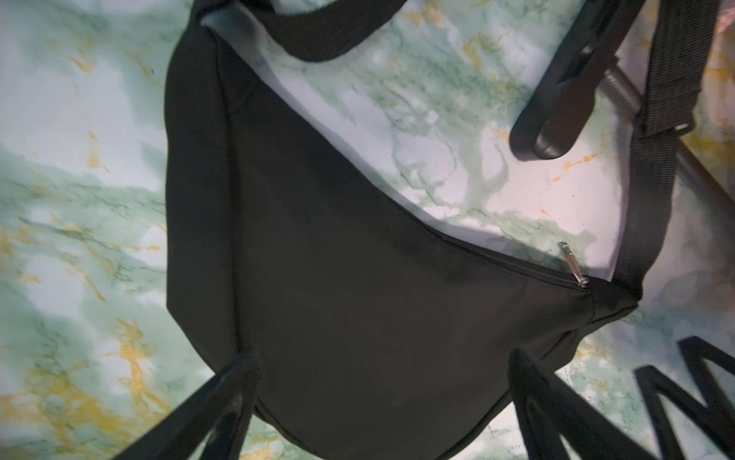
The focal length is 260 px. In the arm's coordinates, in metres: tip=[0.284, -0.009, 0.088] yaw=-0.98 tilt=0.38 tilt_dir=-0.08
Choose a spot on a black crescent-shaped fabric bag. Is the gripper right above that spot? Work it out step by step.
Black crescent-shaped fabric bag: at (357, 278)
Going straight down, the gripper lands at: (352, 278)
Error right in the image ≈ 0.004 m
Error up in the image ≈ 0.000 m
Image right, in the arm's axes = (cos(yaw), sin(yaw)) = (cos(-0.98), sin(-0.98)) = (0.557, -0.830)
Image up, in the arm's axes = (-sin(yaw), cos(yaw)) = (0.830, 0.557)
Move = error right · image right + error up · image up = 0.004 · (0.557, -0.830) + 0.000 · (0.830, 0.557) = (0.002, -0.003) m
Goal = tip + move = (0.284, -0.009) + (0.002, -0.003) = (0.286, -0.012) m
Length of the move = √(0.002² + (-0.003)²) = 0.004 m
Lined up (within 0.02 m)? 0.004 < 0.02, so yes
